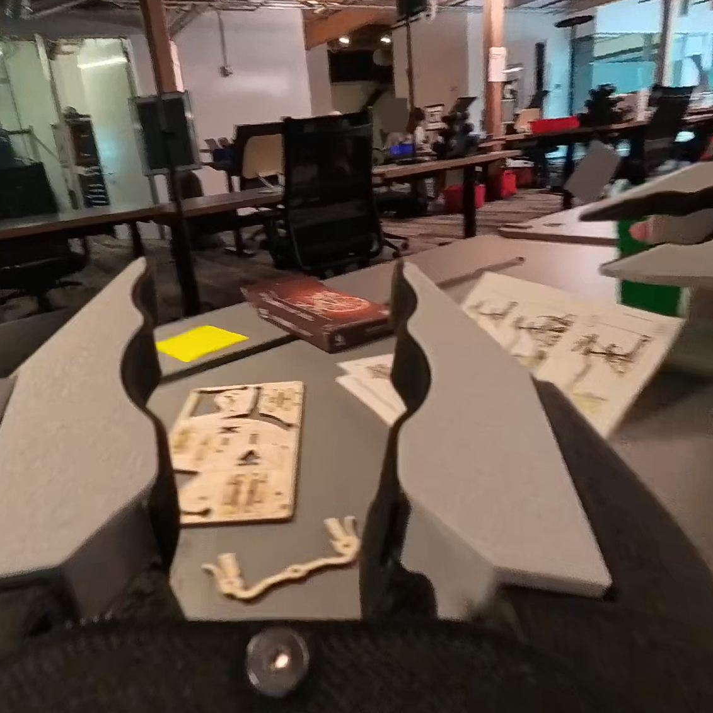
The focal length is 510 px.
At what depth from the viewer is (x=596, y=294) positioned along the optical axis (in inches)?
22.76

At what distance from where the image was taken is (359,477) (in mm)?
303

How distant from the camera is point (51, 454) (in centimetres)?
7.1

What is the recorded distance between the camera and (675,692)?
2.38 inches

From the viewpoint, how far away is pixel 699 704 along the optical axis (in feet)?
0.196

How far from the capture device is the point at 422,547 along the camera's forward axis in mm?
75

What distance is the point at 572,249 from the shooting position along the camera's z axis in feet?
2.559

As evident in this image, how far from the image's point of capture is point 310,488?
0.295 m

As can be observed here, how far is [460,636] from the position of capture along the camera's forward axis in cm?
5.7
